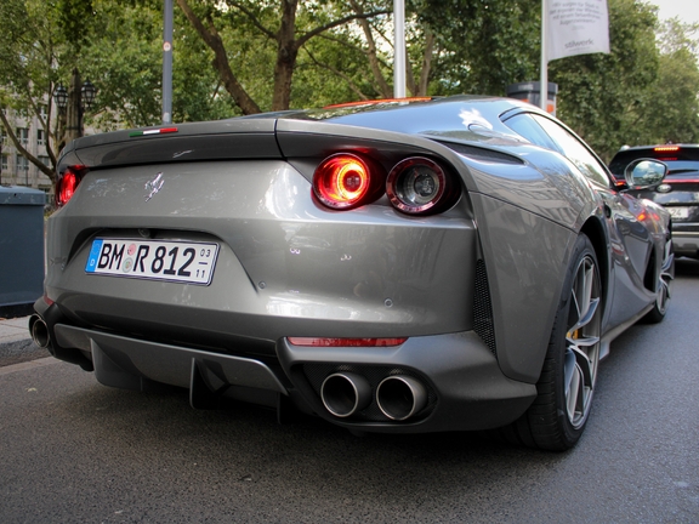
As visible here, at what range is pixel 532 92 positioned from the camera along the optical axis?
15827 mm

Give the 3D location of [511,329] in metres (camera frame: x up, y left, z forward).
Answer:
(-0.21, -0.51, 2.16)

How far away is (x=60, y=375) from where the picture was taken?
393 centimetres

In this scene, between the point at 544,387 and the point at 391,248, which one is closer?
the point at 391,248

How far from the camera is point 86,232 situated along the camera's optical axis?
257 centimetres

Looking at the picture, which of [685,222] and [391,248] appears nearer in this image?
[391,248]

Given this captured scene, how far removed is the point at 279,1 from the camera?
61.6 ft

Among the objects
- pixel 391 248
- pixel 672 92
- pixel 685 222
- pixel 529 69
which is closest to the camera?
pixel 391 248

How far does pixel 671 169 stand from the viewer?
882 centimetres

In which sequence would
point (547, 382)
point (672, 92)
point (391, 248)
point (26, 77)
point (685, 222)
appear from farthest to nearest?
point (672, 92) → point (26, 77) → point (685, 222) → point (547, 382) → point (391, 248)

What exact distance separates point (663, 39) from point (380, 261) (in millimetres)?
61415

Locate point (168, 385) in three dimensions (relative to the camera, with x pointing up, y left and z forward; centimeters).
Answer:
(-46, 68, 256)

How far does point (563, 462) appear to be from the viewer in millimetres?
2574

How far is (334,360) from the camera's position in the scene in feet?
6.56

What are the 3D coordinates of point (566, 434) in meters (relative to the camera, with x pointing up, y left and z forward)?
(-0.64, -0.81, 2.57)

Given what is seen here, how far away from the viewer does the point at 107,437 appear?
2.81 m

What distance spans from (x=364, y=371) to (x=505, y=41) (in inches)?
617

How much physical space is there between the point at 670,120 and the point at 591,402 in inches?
1878

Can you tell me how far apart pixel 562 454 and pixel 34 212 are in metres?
4.50

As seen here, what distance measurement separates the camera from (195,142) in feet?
7.51

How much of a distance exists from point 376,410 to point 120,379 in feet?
3.61

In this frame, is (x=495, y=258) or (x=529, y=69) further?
(x=529, y=69)

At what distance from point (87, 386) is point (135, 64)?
1135 inches
